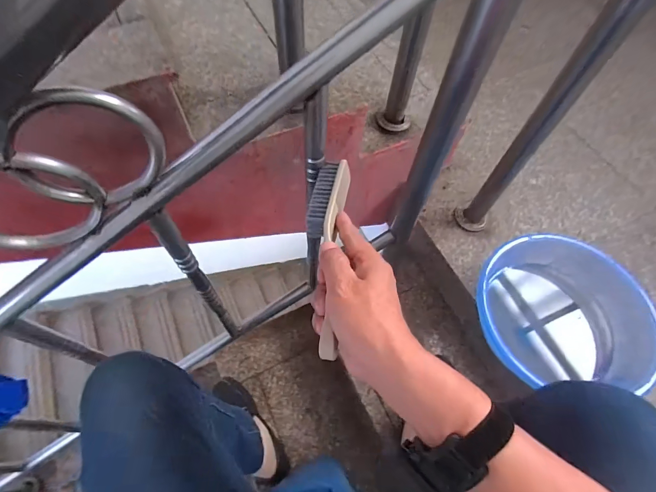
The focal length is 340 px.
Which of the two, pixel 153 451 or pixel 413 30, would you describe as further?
pixel 413 30

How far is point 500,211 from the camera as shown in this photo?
87.3cm

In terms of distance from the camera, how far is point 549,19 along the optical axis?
114.5 centimetres

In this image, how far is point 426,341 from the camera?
0.860 metres

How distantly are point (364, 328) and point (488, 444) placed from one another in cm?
12.2

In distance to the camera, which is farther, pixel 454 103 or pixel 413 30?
pixel 413 30

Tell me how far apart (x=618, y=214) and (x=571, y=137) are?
26.6 cm

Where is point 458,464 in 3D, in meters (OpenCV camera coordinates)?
(0.096, 0.162, 0.252)

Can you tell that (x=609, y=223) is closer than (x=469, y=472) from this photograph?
No

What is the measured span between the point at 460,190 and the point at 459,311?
0.319m

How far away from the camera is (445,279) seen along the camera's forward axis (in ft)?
2.924

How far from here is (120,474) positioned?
0.403 metres

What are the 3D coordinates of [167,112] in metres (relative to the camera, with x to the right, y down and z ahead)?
(-0.218, -0.181, 0.463)

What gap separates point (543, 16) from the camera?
1156 millimetres

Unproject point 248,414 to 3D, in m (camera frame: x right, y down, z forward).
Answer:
(-0.184, 0.388, 0.782)

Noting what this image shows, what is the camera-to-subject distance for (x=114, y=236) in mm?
353

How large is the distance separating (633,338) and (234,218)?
0.805 m

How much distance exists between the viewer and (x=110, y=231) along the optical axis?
34.6 centimetres

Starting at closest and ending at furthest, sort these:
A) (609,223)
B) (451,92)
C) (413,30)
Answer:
(451,92), (413,30), (609,223)

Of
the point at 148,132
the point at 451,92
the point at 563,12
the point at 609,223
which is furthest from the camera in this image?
the point at 563,12

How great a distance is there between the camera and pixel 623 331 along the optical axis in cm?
65.1

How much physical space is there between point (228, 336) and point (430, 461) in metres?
0.588

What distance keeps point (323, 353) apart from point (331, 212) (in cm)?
14.8
